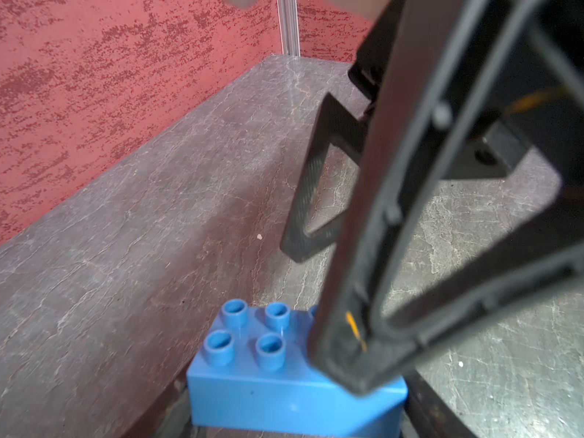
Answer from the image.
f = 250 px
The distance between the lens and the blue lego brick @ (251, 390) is 6.9 centimetres.
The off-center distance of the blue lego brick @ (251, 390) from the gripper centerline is 1.3 centimetres to the left.
